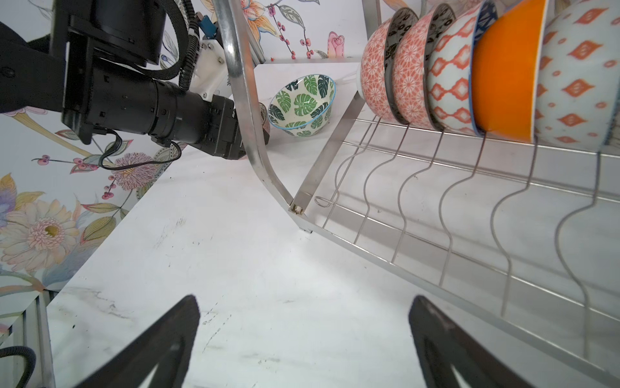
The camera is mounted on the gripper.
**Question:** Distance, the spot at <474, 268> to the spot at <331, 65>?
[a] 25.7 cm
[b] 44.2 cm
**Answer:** [b] 44.2 cm

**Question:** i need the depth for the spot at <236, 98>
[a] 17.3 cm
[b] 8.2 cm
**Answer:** [a] 17.3 cm

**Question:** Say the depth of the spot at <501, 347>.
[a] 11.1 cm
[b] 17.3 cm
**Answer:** [b] 17.3 cm

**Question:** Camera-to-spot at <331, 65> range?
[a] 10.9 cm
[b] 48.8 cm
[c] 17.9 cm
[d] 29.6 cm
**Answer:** [b] 48.8 cm

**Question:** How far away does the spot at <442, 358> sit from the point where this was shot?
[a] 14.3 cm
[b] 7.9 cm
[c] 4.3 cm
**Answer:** [b] 7.9 cm

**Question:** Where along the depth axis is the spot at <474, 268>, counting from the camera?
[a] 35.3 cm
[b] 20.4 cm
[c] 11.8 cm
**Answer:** [b] 20.4 cm

